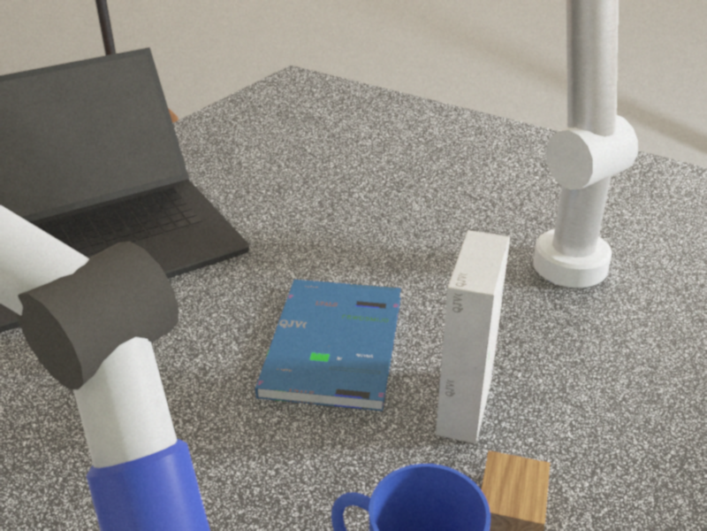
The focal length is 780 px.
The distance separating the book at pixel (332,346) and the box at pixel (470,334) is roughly 213mm.
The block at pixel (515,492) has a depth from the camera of 677mm.
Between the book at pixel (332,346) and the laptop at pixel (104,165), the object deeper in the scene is the laptop.
